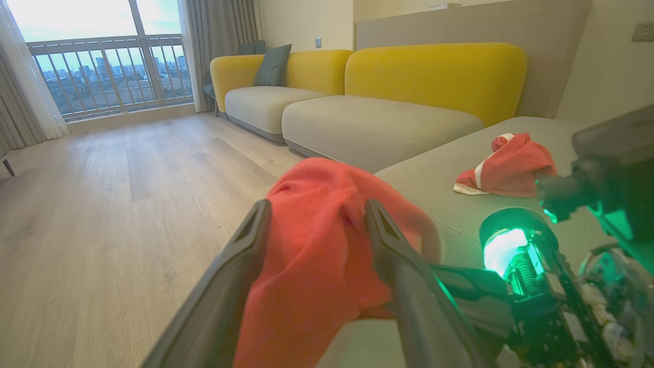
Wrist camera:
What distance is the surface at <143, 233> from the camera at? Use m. Roughly 1.063 m.
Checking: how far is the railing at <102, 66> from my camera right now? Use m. About 2.849 m from the camera.
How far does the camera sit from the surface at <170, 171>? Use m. It's roughly 1.646 m from the lens.
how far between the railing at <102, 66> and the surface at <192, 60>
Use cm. Approximately 100.0 cm.
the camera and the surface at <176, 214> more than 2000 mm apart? no
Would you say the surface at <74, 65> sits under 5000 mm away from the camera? yes
